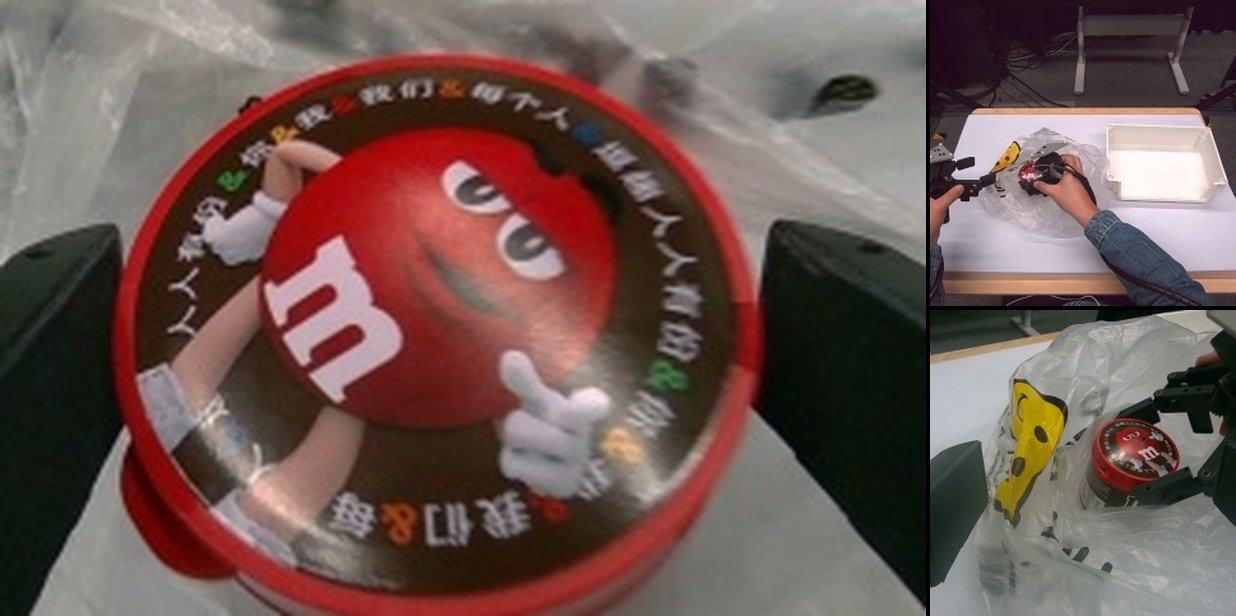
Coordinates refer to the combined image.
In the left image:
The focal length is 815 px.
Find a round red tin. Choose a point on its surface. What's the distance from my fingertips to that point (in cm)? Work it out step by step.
Where the fingertips would meet: at (432, 256), depth: about 11.2 cm
Round red tin: at (438, 353), depth: about 7.6 cm
Ahead = object depth - fingertip depth = 7.6 - 11.2 = -3.6 cm
Right of the fingertips: about -0.2 cm
Down from the fingertips: about 0.7 cm
Straight-line distance = sqrt(ahead^2 + right^2 + down^2) = sqrt((-3.6)^2 + (-0.2)^2 + 0.7^2) = 3.7 cm
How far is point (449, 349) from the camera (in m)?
0.076
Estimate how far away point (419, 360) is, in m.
0.076
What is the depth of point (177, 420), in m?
0.070
